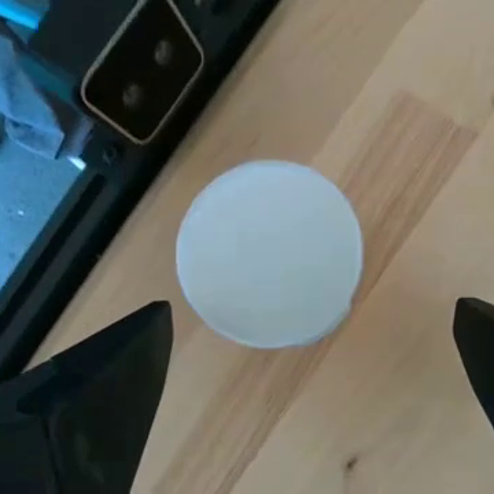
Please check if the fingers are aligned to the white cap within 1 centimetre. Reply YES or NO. NO
